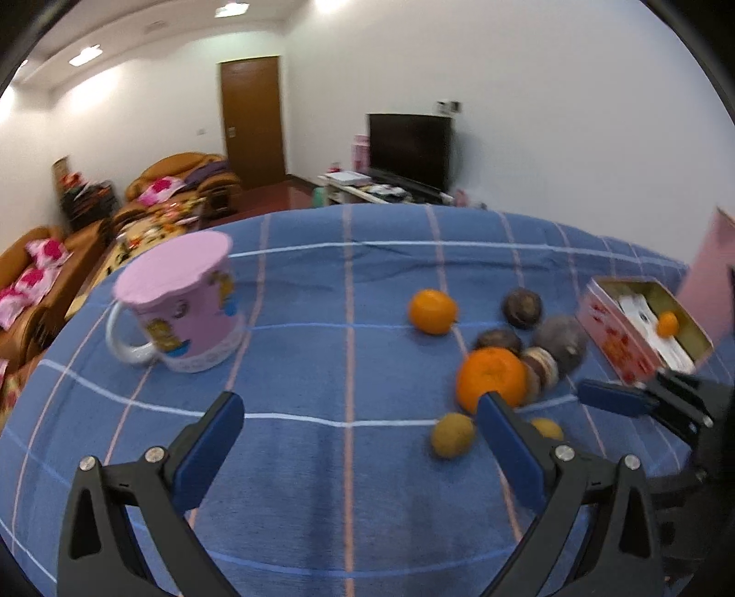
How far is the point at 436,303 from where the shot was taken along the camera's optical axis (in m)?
0.216

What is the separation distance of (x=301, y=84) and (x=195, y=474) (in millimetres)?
3965

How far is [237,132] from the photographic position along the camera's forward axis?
3.066 m

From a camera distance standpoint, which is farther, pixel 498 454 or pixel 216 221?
pixel 216 221

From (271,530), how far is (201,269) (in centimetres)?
16.0

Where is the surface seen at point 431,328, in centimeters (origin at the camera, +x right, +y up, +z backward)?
(5.7, -1.1, -21.9)

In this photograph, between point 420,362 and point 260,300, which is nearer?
point 420,362

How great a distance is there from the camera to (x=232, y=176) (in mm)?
2633

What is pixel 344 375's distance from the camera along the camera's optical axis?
0.193 meters

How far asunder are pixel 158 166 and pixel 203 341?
12.411 ft

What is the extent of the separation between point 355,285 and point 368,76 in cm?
236.4

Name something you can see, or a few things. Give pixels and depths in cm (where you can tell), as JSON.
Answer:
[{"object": "tall pink container", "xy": [708, 267]}, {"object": "pink cartoon mug", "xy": [184, 312], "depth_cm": 16.2}]

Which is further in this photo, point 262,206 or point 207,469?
point 262,206

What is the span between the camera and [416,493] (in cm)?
12.9

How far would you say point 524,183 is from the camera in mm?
1085

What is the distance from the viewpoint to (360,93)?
1.855m

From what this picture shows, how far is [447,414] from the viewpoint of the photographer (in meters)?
0.154

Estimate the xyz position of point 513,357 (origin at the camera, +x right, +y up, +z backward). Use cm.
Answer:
(9.9, -2.8, -16.0)
